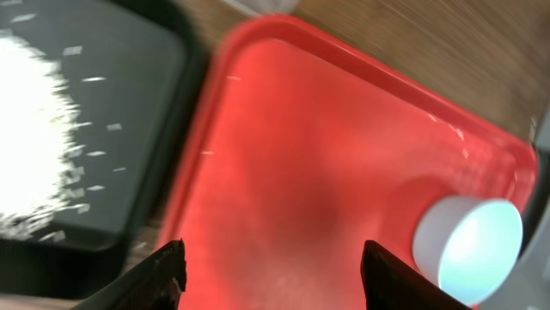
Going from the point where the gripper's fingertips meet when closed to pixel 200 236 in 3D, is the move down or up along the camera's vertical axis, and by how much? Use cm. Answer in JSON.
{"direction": "down", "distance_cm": 3.1}

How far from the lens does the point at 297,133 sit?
0.234 m

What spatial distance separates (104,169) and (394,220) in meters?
0.271

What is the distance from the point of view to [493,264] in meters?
0.308

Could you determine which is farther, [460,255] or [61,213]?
[460,255]

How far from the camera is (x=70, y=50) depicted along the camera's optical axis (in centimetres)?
17.0

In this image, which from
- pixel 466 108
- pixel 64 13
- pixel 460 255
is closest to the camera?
pixel 64 13

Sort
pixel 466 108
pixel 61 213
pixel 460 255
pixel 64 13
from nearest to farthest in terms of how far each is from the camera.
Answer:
pixel 64 13, pixel 61 213, pixel 466 108, pixel 460 255

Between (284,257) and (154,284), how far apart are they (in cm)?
20.0

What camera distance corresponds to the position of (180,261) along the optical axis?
0.091 m

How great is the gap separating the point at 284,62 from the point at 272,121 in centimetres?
4.7

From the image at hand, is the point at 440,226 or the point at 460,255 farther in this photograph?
the point at 460,255

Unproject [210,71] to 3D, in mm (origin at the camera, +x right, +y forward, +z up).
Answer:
(-46, 201, 61)

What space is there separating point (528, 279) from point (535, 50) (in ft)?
0.891

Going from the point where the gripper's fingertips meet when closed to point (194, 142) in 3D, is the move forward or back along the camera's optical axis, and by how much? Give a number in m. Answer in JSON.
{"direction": "forward", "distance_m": 0.102}

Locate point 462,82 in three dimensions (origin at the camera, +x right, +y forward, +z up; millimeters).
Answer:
(195, 287, 77)

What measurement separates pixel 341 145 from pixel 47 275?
0.232 meters

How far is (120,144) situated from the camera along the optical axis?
0.627ft

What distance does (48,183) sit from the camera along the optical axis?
18.2cm

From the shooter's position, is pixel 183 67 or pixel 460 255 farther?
pixel 460 255

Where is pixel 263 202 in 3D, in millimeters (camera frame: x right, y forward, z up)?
(-10, 238, -40)

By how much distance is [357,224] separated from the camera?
0.279 m

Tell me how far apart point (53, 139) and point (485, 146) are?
409 millimetres

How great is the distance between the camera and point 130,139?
19.3cm

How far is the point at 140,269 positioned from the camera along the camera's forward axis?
7.1 centimetres

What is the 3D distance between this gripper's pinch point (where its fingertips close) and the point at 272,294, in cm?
19.4

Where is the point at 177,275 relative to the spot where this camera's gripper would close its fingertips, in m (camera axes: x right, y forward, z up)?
(-0.030, -0.007, -0.005)
